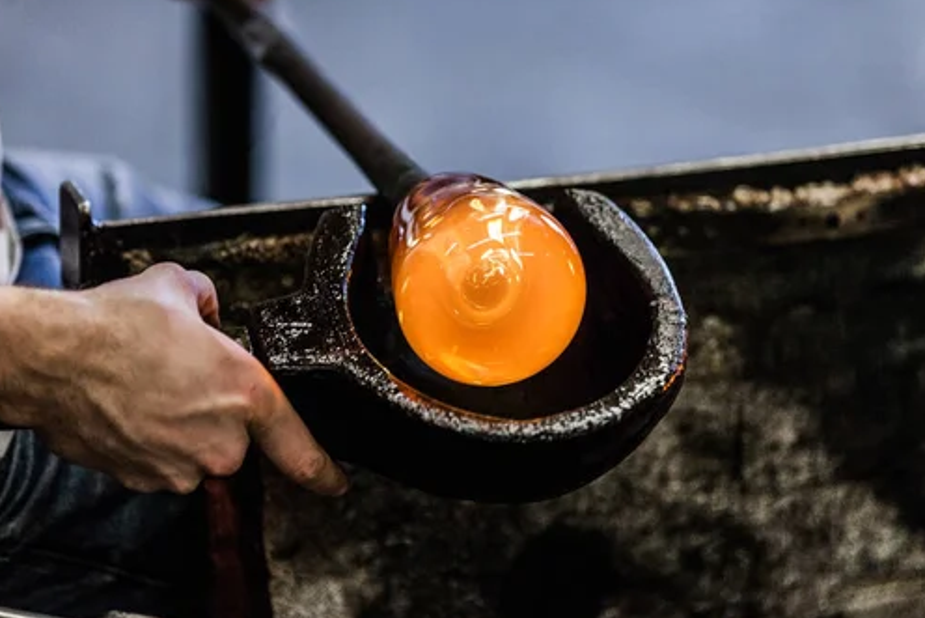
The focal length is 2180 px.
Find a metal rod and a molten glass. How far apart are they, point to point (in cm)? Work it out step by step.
Metal rod: at (303, 81), depth ≈ 103.0 cm
Molten glass: at (483, 280), depth ≈ 72.7 cm
Gap across the image ≈ 12.8 cm
Depth gap = 103.0 - 72.7 = 30.3 cm
Straight-line distance = sqrt(gap across the image^2 + depth gap^2) = sqrt(12.8^2 + 30.3^2) = 32.9 cm
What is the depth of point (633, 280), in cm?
78.1
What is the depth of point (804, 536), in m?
0.913
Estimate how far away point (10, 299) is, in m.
0.758
